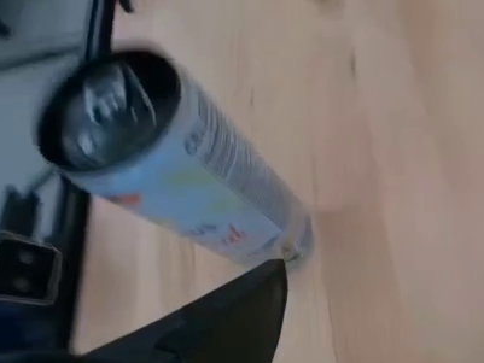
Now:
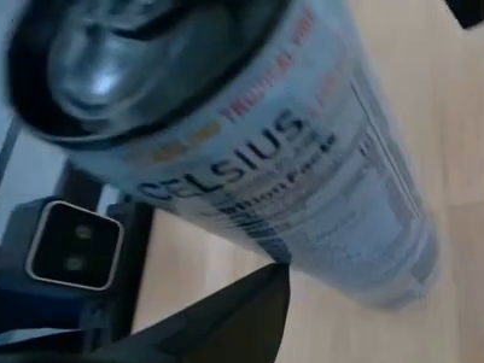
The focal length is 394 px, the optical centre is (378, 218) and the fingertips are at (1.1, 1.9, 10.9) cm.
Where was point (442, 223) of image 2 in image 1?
[314, 221]
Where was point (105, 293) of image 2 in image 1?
[50, 308]
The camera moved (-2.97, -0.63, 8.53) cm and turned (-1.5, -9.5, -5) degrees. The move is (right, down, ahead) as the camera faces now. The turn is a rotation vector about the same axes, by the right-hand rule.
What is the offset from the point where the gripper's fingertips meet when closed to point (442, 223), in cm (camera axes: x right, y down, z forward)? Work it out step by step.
Same point in image 1: (314, 221)
Lens distortion: small
Without the rotation = (314, 221) rotated by (1.5, 9.5, 5) degrees = (380, 208)
Disparity in x = 380 - 442 = -62 px
Pixels from centre = 380 - 378 = 2 px
Depth = (focal length * move right - pixels from centre * move ahead) / disparity = (394 * (-2.97) - 2 * 8.53) / (-62) = (-1170.18 - 17.06) / (-62) = -1187.24 / (-62) = 19.1 cm
Right of the camera = (x - centre x) * depth / focal length = (442 - 378) * 19.1 / 394 = 3.1 cm
Down from the camera = (y - centre y) * depth / focal length = (223 - 218) * 19.1 / 394 = 0.2 cm
Offset = (right, down, depth) - fingertips = (3.1, 0.2, 19.1) - (1.1, 1.9, 10.9) = (2.0, -1.7, 8.2) cm
Would closing now pinch that exact spot? no
